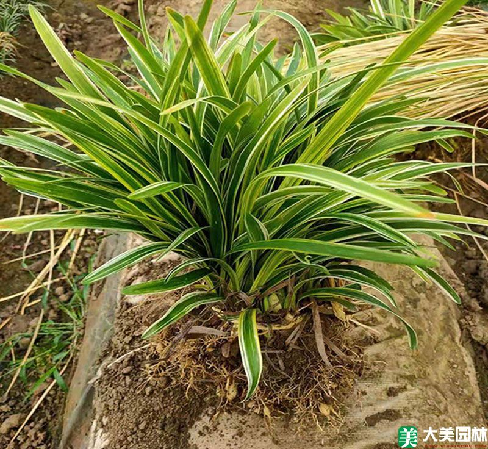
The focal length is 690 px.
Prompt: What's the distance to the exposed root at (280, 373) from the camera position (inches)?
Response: 21.9 inches

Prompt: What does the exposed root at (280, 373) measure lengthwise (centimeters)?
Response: 17.0 centimeters

